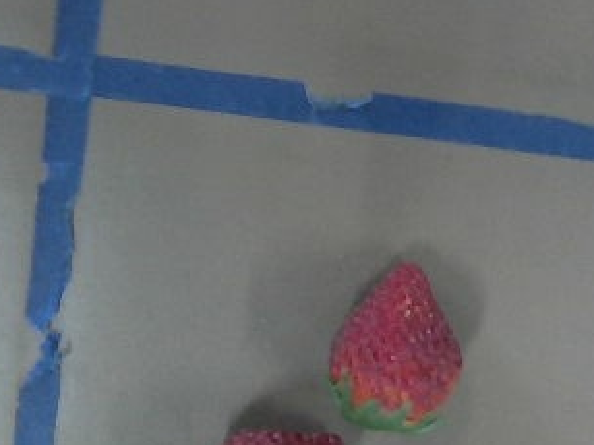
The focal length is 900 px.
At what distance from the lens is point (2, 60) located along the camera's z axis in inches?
8.24

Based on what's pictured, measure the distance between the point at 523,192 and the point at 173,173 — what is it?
8.6cm

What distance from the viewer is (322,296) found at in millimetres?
226

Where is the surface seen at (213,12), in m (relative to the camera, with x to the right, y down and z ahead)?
(-0.019, -0.049, 0.207)

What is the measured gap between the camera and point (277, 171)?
0.217 m

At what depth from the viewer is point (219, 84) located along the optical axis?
21.1 cm

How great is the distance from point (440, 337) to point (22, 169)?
0.344 feet

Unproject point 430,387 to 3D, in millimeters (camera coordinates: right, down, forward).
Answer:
(30, 37, 203)

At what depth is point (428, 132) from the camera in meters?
0.215

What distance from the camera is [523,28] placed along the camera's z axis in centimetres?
20.9

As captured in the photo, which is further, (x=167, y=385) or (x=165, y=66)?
(x=167, y=385)

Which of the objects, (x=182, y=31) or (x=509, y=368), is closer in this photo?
(x=182, y=31)

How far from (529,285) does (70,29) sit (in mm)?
127

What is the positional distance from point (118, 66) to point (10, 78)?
2.5 cm

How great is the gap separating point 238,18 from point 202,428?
103mm

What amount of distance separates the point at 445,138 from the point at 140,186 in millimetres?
74

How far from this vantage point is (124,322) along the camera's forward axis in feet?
0.742

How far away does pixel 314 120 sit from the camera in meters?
0.214

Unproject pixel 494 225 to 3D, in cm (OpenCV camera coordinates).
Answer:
(4.9, 0.1, 22.2)

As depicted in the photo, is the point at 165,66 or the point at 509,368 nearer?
the point at 165,66

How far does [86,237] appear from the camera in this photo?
22.0 cm
